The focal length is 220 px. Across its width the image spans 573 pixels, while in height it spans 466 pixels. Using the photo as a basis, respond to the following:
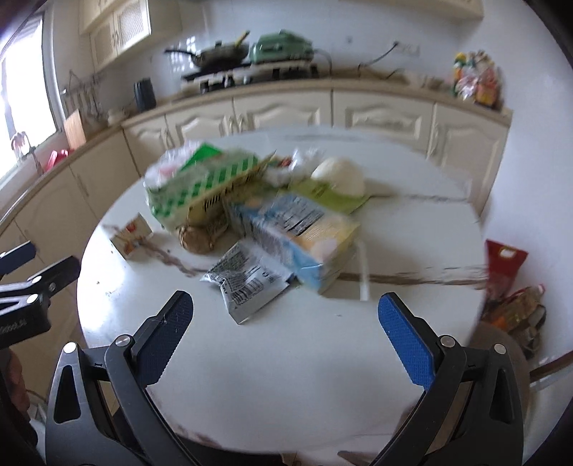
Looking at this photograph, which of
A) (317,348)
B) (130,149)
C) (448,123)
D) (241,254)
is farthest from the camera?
(130,149)

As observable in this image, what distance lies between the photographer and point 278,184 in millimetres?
212

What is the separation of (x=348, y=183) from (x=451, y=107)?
0.755m

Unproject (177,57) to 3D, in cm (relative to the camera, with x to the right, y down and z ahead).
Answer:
(-77.2, -125.2, 109.9)

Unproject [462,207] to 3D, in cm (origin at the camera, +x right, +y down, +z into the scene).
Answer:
(22.2, -2.8, 20.9)

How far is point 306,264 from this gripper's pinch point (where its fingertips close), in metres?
0.028

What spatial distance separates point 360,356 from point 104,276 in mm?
265

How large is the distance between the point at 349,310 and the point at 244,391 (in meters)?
0.090

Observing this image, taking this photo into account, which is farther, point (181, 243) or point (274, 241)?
point (181, 243)

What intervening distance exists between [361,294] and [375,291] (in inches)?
0.47

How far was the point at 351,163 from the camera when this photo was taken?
23.9cm

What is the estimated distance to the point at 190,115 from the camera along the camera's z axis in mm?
862

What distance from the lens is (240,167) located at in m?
0.204

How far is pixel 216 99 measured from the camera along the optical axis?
31.17 inches

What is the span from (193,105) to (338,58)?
848 mm

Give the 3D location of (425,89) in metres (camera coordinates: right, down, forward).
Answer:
(0.611, -0.605, 0.667)

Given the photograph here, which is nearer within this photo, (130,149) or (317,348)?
(317,348)

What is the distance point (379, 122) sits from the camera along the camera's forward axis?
0.711m

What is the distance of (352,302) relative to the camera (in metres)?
0.148

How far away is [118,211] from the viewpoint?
0.288 m

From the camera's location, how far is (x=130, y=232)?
8.10 inches

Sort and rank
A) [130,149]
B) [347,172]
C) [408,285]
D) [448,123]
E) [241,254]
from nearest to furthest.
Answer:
[408,285] → [241,254] → [347,172] → [448,123] → [130,149]

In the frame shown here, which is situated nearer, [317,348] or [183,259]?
[317,348]

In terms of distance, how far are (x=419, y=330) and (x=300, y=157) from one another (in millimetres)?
249

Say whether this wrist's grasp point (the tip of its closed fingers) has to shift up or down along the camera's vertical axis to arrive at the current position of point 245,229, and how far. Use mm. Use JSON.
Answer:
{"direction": "up", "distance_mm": 37}

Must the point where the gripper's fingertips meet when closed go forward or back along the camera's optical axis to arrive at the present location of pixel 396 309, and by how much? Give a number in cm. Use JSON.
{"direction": "back", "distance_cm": 4.1}

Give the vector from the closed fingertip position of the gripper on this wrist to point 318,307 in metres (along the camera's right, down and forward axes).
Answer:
(0.023, 0.018, 0.020)
